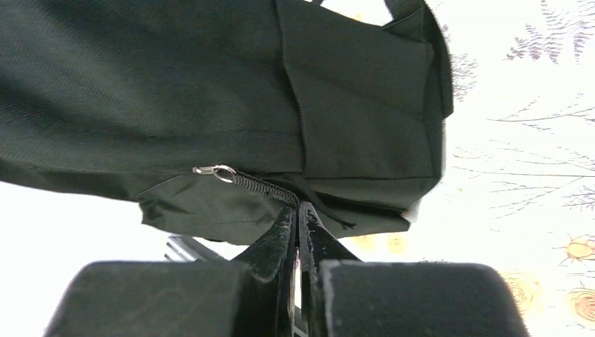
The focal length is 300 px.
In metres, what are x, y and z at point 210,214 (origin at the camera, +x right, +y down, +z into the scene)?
(-0.074, 0.035, 0.250)

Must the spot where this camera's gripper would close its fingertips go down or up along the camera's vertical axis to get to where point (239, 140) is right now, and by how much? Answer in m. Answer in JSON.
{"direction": "up", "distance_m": 0.033}

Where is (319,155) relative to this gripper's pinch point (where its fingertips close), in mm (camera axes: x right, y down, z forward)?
(12, -28, 21)

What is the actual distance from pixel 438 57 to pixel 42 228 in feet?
2.45

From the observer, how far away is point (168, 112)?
128 millimetres

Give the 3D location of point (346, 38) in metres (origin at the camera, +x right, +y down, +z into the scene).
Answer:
(0.032, -0.090, 0.204)

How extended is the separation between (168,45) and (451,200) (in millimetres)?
256

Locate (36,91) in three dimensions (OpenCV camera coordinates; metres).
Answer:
(-0.099, -0.030, 0.113)

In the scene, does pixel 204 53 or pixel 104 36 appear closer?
pixel 104 36

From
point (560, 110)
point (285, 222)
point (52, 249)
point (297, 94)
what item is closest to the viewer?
point (285, 222)

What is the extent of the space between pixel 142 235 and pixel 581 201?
2.573 ft

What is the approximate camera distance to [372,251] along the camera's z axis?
0.33 m

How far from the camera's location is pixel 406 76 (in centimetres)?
24.4

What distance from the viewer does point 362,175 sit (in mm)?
202

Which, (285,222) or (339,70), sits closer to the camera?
(285,222)

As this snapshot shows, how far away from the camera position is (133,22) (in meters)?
0.13

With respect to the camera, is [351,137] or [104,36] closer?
[104,36]

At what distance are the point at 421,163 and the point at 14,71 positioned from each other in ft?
0.82

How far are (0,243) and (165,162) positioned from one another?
67.8 cm

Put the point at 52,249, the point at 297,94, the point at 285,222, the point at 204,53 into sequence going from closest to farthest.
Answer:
1. the point at 285,222
2. the point at 204,53
3. the point at 297,94
4. the point at 52,249

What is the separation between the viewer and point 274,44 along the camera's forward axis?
0.543 feet

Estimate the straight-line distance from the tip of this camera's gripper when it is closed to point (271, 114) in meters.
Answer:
0.05

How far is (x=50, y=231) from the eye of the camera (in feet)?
1.98

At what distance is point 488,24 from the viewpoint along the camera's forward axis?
27.3cm

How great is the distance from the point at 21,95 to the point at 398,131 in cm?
21.6

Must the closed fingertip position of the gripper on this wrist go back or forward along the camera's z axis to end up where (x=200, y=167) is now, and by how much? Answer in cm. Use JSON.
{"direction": "back", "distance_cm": 2.0}

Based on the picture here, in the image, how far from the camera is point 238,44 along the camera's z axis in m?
0.15
